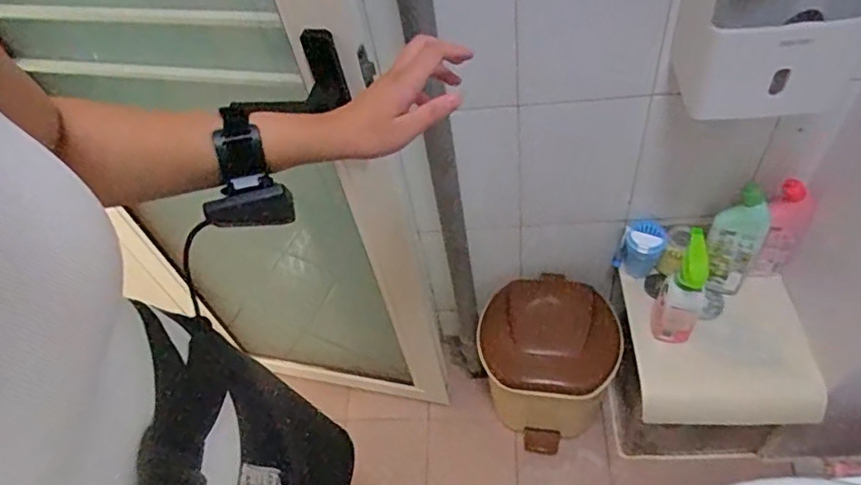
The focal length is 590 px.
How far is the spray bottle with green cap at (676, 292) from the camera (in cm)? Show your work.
Endpoints: (704, 234), (653, 336)
True span ≈ 20.1 cm
Span in pixels = √((704 − 653)² + (336 − 234)²) = 114 px
Depth = focal length × true span ÷ span in pixels = 590 × 20.1 ÷ 114 = 104.0 cm
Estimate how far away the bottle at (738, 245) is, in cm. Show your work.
Endpoints: (758, 185), (710, 290)
True span ≈ 21.3 cm
Span in pixels = √((758 − 710)² + (290 − 185)²) = 115 px
Depth = focal length × true span ÷ span in pixels = 590 × 21.3 ÷ 115 = 109.3 cm
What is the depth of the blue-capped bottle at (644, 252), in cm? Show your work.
Endpoints: (643, 219), (643, 278)
True span ≈ 11.4 cm
Span in pixels = 278 − 219 = 59 px
Depth = focal length × true span ÷ span in pixels = 590 × 11.4 ÷ 59 = 114.0 cm
